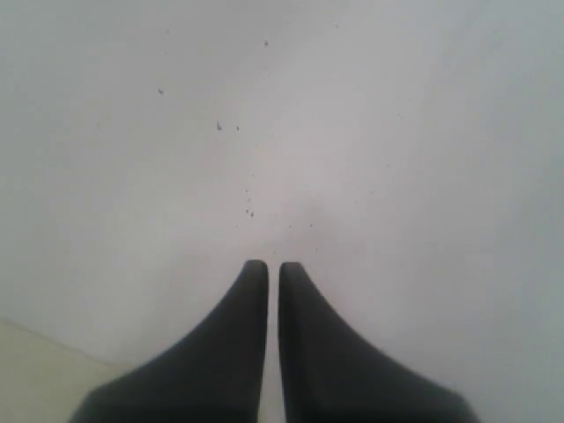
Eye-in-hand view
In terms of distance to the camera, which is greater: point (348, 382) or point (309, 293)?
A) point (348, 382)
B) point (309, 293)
B) point (309, 293)
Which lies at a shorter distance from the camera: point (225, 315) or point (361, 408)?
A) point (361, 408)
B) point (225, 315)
A) point (361, 408)
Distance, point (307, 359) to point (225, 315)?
0.9 inches
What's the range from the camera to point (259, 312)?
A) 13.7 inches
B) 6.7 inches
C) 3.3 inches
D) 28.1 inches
C) 3.3 inches
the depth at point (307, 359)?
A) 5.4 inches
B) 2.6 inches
B) 2.6 inches
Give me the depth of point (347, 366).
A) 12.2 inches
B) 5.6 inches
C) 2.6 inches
C) 2.6 inches
